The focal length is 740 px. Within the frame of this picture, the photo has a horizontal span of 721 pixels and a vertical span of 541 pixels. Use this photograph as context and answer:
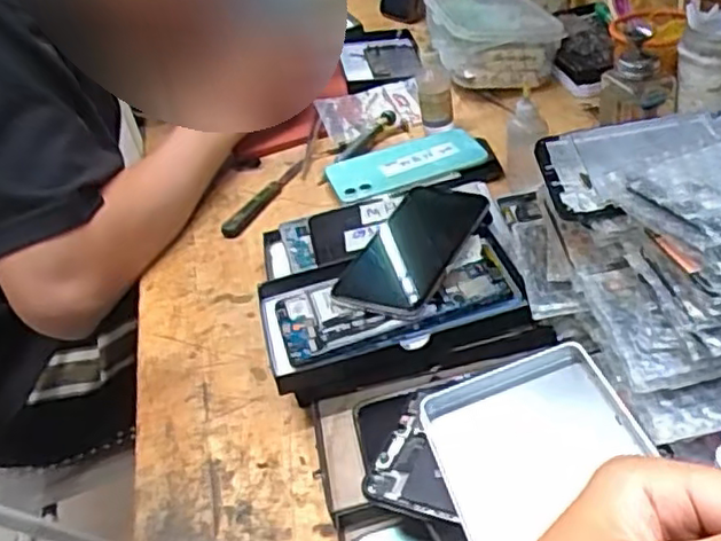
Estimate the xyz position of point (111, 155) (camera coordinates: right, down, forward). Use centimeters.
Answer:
(-20.6, -9.7, 64.5)

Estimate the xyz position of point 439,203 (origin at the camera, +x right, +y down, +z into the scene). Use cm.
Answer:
(6.3, -5.3, 57.5)

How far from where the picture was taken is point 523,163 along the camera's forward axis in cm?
61.3

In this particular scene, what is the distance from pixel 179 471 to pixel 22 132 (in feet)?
0.95

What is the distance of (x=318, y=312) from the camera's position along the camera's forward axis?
0.50m

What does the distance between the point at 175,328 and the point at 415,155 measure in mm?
267

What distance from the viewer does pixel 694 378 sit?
1.155ft

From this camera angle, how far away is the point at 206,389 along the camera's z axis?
0.52 m

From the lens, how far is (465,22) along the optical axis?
2.548ft

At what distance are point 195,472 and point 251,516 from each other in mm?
52

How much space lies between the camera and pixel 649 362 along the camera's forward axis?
354 mm

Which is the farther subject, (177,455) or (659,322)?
(177,455)

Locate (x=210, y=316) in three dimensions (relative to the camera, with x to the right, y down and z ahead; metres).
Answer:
(-0.112, 0.035, 0.581)

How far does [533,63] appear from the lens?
76.4cm

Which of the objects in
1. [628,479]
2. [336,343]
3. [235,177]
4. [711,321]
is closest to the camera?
[628,479]

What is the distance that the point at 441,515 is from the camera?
0.37m

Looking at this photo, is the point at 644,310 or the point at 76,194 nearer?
the point at 644,310

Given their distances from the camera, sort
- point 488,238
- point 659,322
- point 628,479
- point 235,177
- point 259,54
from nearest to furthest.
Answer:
point 628,479 < point 659,322 < point 488,238 < point 235,177 < point 259,54

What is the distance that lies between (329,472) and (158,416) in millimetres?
135

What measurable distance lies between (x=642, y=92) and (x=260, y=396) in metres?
0.41

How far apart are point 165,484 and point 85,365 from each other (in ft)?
1.14

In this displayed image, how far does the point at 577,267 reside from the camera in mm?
438

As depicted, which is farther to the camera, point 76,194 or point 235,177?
point 235,177
